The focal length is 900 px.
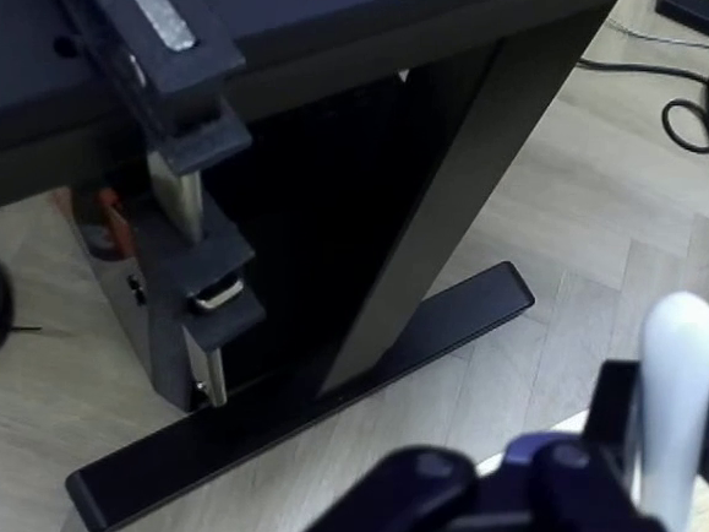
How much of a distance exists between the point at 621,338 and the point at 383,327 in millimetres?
492

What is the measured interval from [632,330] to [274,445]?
528 mm

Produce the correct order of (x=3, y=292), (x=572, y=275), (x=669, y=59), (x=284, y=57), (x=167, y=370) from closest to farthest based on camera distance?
(x=284, y=57)
(x=167, y=370)
(x=3, y=292)
(x=572, y=275)
(x=669, y=59)

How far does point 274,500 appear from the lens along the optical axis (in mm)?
1060

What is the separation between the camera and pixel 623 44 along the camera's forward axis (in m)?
1.45

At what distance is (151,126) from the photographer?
0.20 metres

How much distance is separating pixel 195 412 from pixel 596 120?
75.3cm

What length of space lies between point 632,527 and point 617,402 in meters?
0.05

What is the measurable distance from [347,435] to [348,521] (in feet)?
3.31

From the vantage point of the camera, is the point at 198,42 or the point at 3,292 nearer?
the point at 198,42

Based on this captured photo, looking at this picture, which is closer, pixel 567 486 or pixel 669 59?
pixel 567 486

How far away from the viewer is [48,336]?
109.4 centimetres

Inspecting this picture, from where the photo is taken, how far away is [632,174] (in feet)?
4.42

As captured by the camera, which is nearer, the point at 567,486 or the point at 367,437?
the point at 567,486

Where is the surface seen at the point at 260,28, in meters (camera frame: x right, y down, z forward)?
(-0.022, -0.059, 0.234)

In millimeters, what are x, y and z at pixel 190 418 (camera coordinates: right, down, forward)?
(-179, 172, 1047)

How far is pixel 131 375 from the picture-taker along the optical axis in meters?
1.09

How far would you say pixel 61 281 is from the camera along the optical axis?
1.12 meters

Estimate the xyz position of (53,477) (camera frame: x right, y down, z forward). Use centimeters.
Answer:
(-31.9, 23.0, 103.3)

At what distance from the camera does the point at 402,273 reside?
2.383ft

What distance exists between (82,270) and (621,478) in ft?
3.52

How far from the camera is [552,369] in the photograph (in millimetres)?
1190

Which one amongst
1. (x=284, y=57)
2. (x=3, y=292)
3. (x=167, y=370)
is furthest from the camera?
(x=3, y=292)
